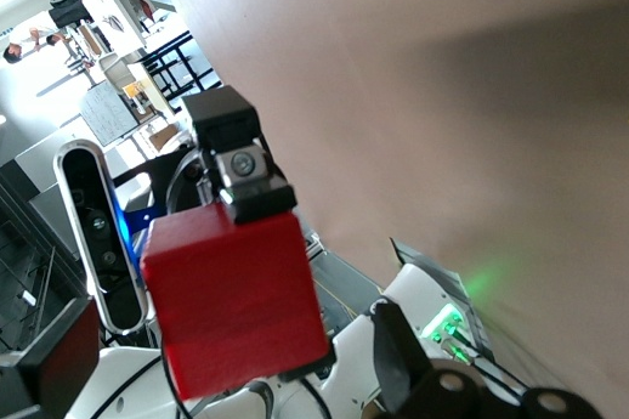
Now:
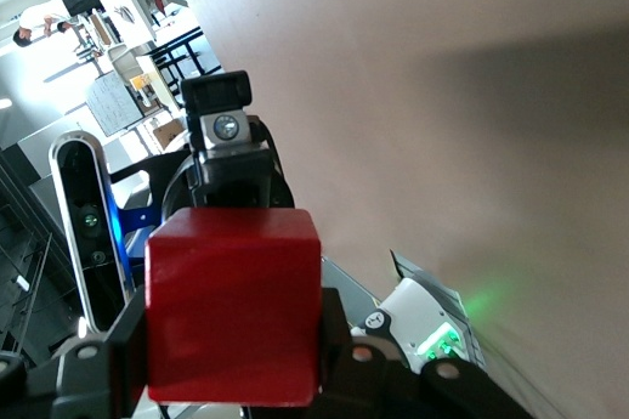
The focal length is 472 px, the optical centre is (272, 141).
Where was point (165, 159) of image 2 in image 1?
[163, 161]
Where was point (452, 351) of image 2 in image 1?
[456, 332]
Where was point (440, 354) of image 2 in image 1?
[444, 335]
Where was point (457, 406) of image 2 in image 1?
on the gripper
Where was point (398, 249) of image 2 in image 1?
[398, 236]
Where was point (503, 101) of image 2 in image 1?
[485, 84]
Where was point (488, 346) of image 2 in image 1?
[490, 324]
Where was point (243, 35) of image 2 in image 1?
[232, 37]
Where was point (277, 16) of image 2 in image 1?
[264, 15]
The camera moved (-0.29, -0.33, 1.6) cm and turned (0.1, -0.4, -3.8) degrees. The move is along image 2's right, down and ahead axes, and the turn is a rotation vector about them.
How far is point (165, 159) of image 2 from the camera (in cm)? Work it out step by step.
Match in image 1: (163, 161)
Lens distortion: small
With the camera's turn undone = (163, 161) rotated by (-0.1, 0.4, 3.8) degrees = (165, 155)
Shift in y = 155 - 159 = -4 px, too small to triangulate
Depth by eye ~ 25.7 cm
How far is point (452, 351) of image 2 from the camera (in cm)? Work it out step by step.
Match in image 1: (456, 332)
Lens distortion: small
With the camera's turn undone = (456, 332) rotated by (-0.1, 0.4, 3.8) degrees = (447, 345)
Shift in y = 345 - 351 = -6 px, too small to triangulate
Depth by eye ~ 84.0 cm
